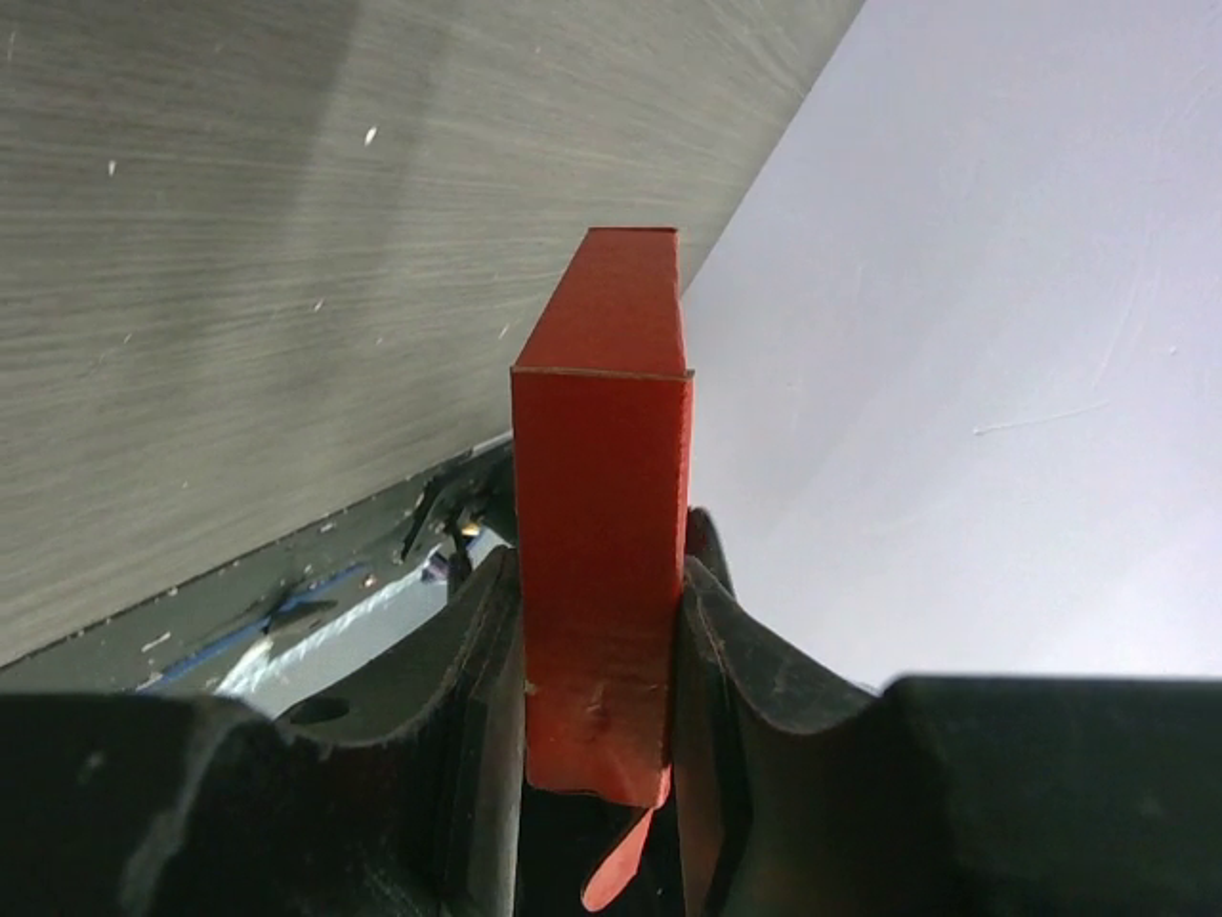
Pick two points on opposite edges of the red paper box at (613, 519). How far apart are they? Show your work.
True size ≈ 2.4 cm
Endpoints: (520, 519), (686, 519)
Size in pixels = 686 - 520 = 166 px
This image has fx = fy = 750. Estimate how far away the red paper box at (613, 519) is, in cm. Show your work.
Distance = focal length · true size / size in pixels = 750 · 2.4 / 166 = 10.8 cm
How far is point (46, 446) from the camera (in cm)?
19.9
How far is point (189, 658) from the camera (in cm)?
34.1
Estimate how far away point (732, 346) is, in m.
0.757
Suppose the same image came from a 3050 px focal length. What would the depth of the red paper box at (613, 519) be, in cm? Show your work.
Distance = focal length · true size / size in pixels = 3050 · 2.4 / 166 = 44.1 cm
